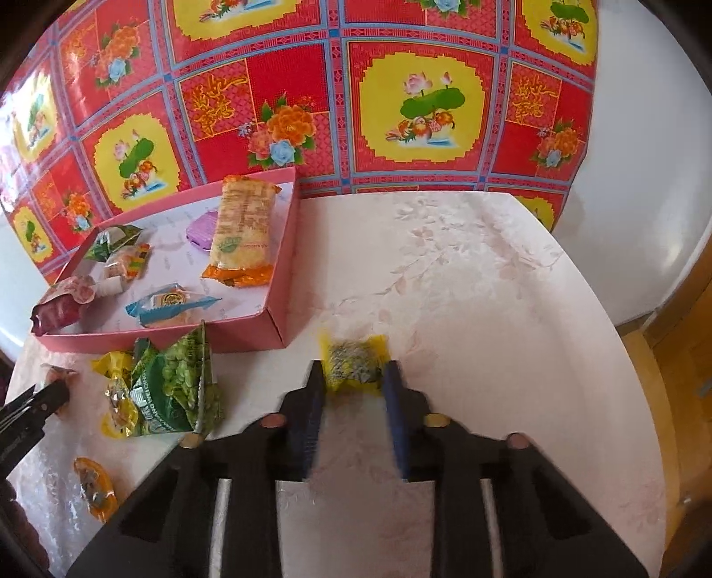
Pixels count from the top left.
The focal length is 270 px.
[INFO] viewer distance to pixel (x=458, y=366): 13 cm
[INFO] pixel (x=562, y=170) depth: 23 cm
[INFO] pixel (x=469, y=261) depth estimate: 17 cm
